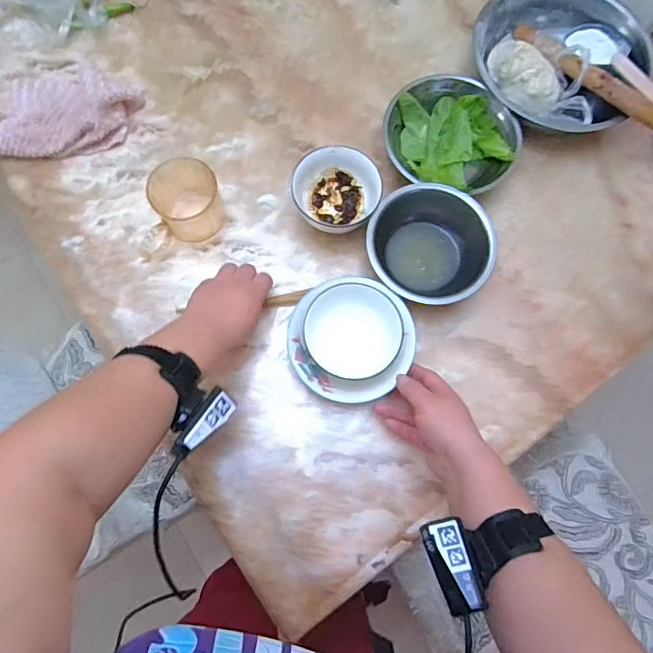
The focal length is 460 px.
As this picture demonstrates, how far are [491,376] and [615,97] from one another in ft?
1.261

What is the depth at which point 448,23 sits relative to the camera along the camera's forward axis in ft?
2.221

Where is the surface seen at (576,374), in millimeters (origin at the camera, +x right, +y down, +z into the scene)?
(307, 59, 567)

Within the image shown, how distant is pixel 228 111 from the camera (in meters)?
0.650

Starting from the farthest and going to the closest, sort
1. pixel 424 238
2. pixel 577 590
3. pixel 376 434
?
pixel 424 238, pixel 376 434, pixel 577 590

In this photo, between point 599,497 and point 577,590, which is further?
point 599,497

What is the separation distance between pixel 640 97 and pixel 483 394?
1.342 ft

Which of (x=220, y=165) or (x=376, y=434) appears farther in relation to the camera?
(x=220, y=165)

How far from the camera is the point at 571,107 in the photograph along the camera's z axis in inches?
23.94

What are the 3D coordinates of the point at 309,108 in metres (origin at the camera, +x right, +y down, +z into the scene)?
(-0.025, -0.309, 0.653)

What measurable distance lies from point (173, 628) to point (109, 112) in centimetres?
59.6

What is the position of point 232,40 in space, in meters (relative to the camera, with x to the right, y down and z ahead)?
(-0.137, -0.418, 0.673)

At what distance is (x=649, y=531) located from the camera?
755mm

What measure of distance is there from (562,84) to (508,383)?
40.7cm

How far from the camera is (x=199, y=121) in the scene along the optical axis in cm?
64.7

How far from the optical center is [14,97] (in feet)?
2.056

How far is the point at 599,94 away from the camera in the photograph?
58.6 centimetres

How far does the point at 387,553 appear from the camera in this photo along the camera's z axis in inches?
20.65

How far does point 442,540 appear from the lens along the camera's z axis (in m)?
0.372

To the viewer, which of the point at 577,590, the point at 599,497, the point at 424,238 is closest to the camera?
the point at 577,590

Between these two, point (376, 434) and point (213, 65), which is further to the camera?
point (213, 65)

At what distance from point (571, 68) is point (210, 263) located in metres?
0.535

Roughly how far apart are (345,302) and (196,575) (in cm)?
64.9
